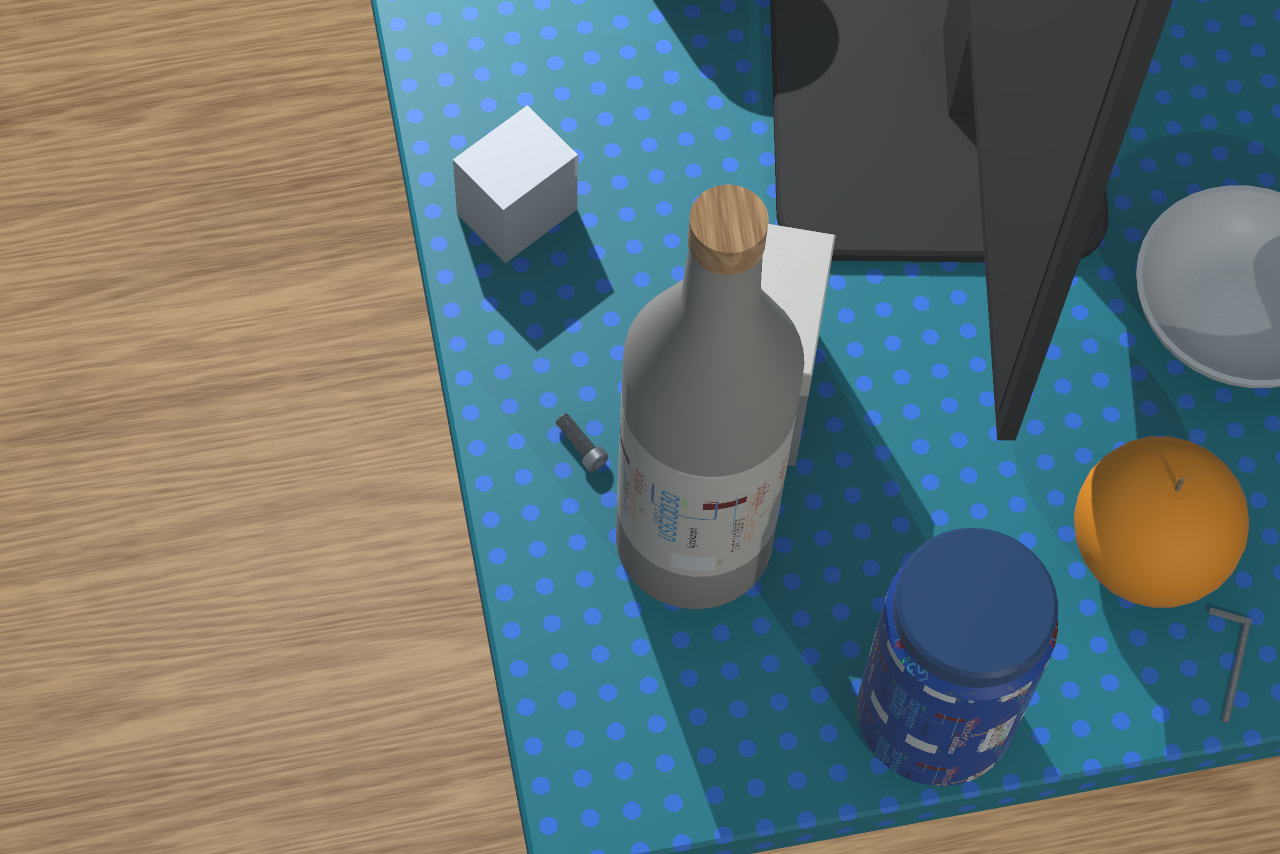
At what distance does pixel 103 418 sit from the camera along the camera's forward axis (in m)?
2.191

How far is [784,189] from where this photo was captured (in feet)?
4.366

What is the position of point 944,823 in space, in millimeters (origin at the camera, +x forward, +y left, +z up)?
(2055, -241, -313)

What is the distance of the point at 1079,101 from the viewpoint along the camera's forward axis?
0.944 meters

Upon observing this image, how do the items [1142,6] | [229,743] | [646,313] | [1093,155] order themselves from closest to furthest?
1. [1142,6]
2. [1093,155]
3. [646,313]
4. [229,743]

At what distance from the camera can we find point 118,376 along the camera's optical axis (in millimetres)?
2209

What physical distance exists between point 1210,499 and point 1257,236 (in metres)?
0.194

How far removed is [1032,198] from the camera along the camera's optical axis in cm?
104.1

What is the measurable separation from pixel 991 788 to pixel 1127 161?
353 mm

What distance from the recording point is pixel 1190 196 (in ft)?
4.300

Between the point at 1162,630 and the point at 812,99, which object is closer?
the point at 1162,630

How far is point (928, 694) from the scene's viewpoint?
1.102 meters

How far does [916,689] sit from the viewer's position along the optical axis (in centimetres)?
110.6

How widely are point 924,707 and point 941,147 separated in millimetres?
351

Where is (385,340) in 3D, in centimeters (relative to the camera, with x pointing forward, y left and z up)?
(223.0, 21.8, 7.4)

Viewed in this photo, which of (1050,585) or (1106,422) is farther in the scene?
(1106,422)

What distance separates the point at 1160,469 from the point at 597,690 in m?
0.281
